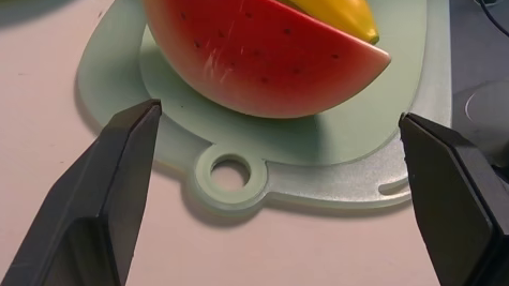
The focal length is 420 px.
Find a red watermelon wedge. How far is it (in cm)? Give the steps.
Location: (258, 57)
Edge pixels: (144, 3), (347, 98)
Size in pixels = √((347 - 144)² + (98 - 3)²) = 224 px
Actual size ≈ 10.3 cm
Distance = focal length × actual size / size in pixels = 420 × 10.3 / 224 = 19.3 cm
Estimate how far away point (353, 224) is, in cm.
18.3
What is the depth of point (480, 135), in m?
0.386
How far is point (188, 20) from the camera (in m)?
0.193
